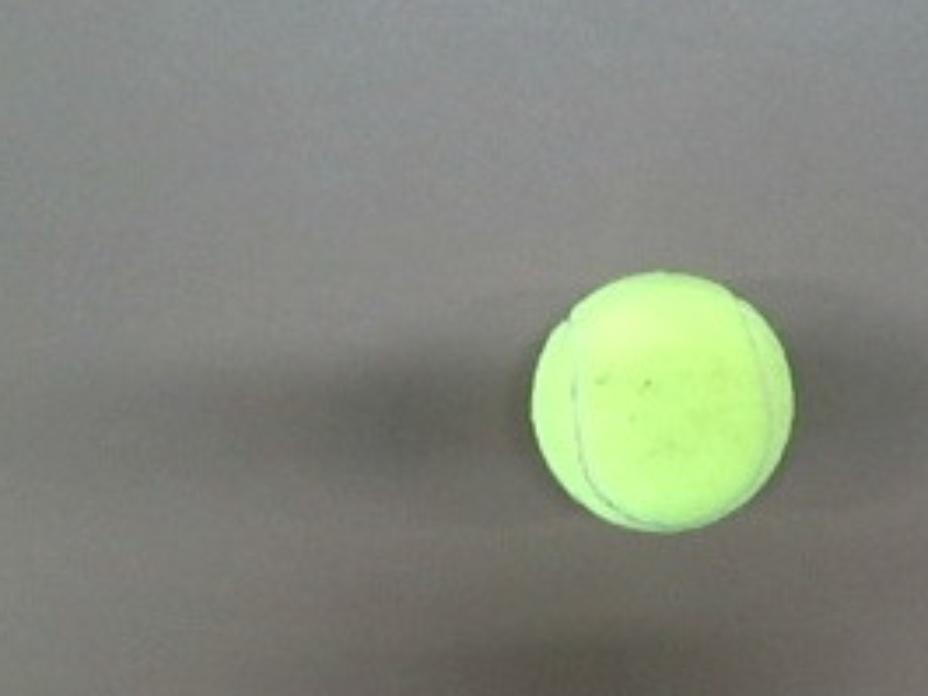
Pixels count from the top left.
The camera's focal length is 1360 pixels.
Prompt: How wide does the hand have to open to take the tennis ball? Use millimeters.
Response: 63

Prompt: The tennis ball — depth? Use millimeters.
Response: 319

